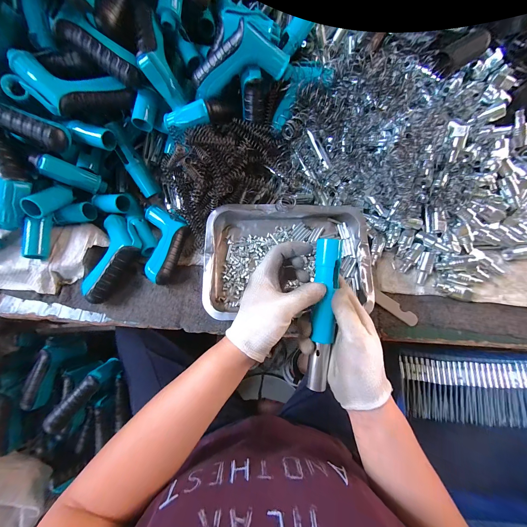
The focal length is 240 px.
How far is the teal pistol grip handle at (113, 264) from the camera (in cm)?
38.9
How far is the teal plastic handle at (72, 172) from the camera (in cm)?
37.5
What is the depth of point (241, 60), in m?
0.322
